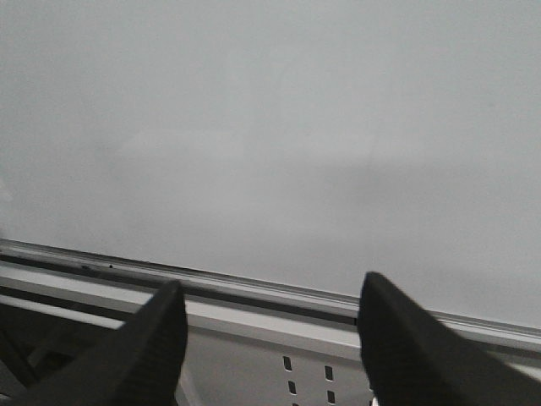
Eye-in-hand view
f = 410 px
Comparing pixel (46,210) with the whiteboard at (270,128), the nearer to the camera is the whiteboard at (270,128).
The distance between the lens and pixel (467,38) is 18.3 cm.
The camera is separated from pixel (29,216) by 37.3 cm.
